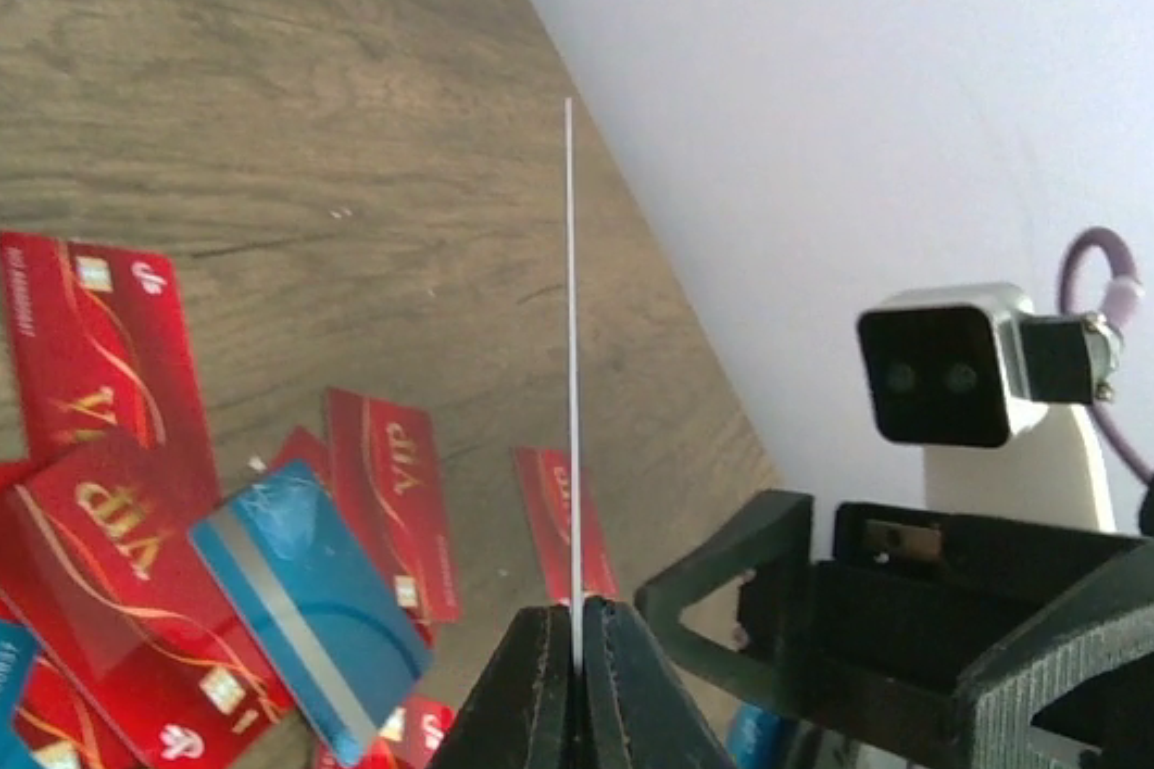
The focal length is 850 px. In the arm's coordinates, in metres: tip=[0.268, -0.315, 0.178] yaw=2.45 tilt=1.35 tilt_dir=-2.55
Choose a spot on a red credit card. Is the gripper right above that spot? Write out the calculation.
Red credit card: pixel (81, 548)
Spot straight below the gripper: below the image
Error right in the image ≈ 0.000 m
Error up in the image ≈ 0.072 m
Image right, in the arm's axes = (cos(yaw), sin(yaw)) = (cos(2.45), sin(2.45)) = (-0.770, 0.638)
Image up, in the arm's axes = (-sin(yaw), cos(yaw)) = (-0.638, -0.770)
Move = error right · image right + error up · image up = 0.000 · (-0.770, 0.638) + 0.072 · (-0.638, -0.770) = (-0.046, -0.055) m
Target = tip + move = (0.268, -0.315) + (-0.046, -0.055) = (0.222, -0.370) m
Distance to move = √((-0.046)² + (-0.055)²) = 0.072 m
Lined up (within 0.02 m)? 0.072 ≥ 0.02, so no
